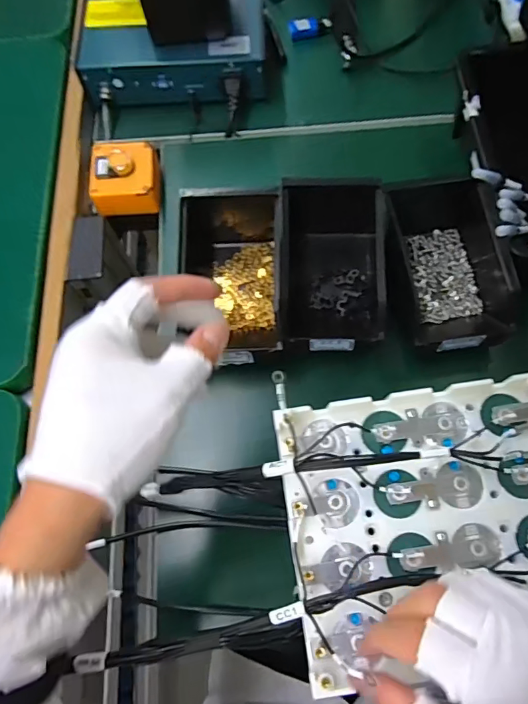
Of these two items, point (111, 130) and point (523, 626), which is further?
point (111, 130)

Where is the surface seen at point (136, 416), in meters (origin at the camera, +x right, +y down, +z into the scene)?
(-0.061, 0.034, 0.229)

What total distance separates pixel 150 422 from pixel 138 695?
2.110 ft

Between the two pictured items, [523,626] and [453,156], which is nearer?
[523,626]

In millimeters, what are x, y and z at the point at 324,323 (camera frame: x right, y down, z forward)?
(68, -26, 506)

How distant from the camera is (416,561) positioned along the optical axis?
0.886 ft

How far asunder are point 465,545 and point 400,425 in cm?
8.9

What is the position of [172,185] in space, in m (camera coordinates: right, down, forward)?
(-0.112, -0.201, 0.631)

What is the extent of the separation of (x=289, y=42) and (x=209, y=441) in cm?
58.7

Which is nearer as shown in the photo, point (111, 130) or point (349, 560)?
point (349, 560)

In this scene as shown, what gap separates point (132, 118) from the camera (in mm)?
668

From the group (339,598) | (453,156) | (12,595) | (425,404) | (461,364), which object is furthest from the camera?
(453,156)

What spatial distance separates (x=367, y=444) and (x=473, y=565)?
101mm

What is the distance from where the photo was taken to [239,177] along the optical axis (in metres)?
0.622

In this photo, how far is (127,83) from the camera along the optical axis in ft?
2.131

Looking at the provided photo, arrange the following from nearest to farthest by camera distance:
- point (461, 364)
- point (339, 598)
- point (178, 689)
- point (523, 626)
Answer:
point (523, 626) < point (339, 598) < point (461, 364) < point (178, 689)

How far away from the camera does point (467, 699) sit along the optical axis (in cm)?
17.1

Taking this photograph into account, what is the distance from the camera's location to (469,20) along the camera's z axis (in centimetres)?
69.5

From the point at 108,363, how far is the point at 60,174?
1.447ft

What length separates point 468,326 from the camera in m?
0.495

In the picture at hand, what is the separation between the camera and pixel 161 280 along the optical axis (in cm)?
27.0

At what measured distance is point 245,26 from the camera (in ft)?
2.097
